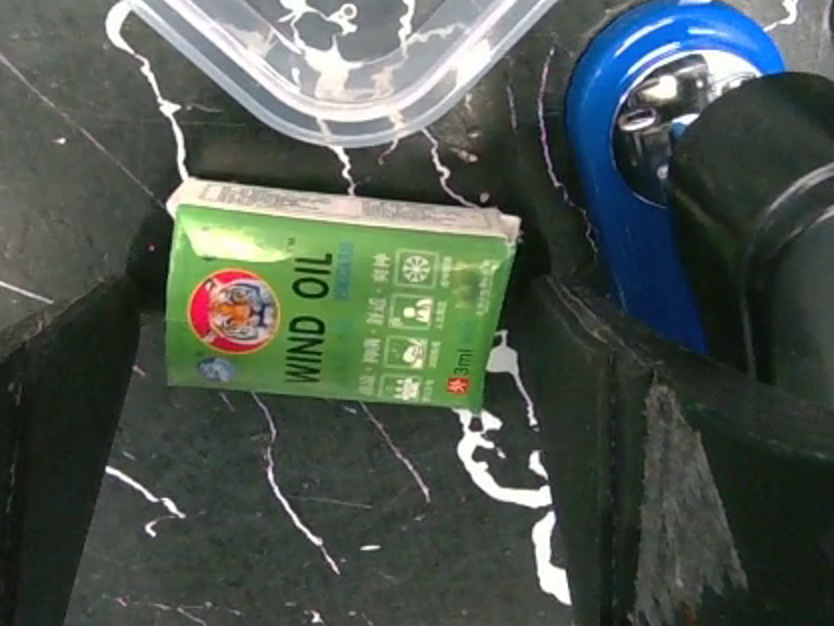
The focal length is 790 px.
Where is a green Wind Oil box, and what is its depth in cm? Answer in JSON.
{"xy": [317, 295], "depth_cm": 13.1}
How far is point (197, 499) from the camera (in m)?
0.173
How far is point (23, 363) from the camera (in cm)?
9.7
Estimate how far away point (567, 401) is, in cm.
12.1
